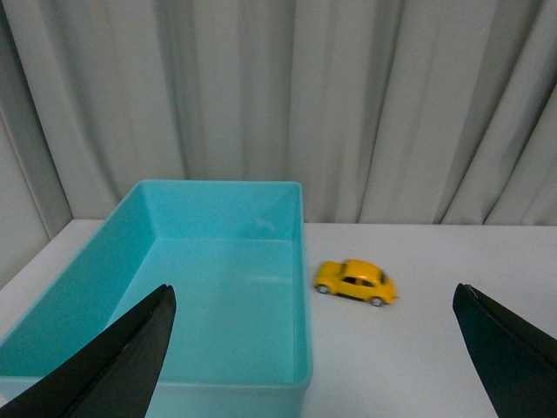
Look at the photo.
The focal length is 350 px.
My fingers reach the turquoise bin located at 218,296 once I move 86 millimeters left, 247 millimeters down and 258 millimeters forward.
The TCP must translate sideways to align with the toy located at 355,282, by 91 millimeters right.
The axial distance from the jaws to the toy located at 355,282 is 264 millimeters.
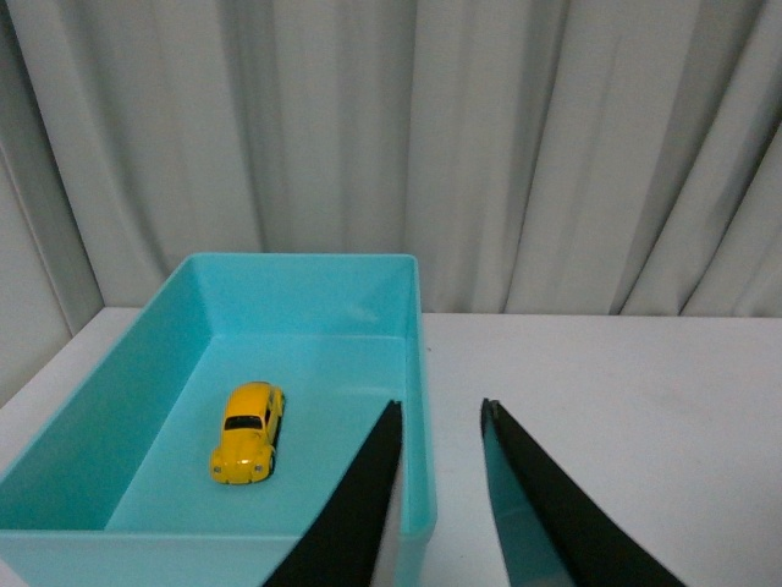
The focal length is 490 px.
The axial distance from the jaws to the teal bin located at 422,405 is 168 millimeters.
